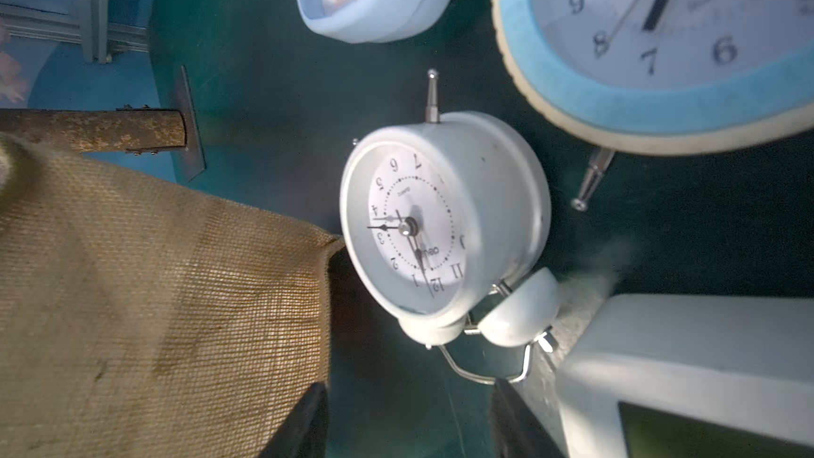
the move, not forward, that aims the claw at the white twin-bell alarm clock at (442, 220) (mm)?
15 millimetres to the right and 40 millimetres up should do it.
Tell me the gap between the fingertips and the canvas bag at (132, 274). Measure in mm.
approx 146 millimetres
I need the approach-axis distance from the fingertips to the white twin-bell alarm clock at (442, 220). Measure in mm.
The white twin-bell alarm clock at (442, 220): 42 millimetres.
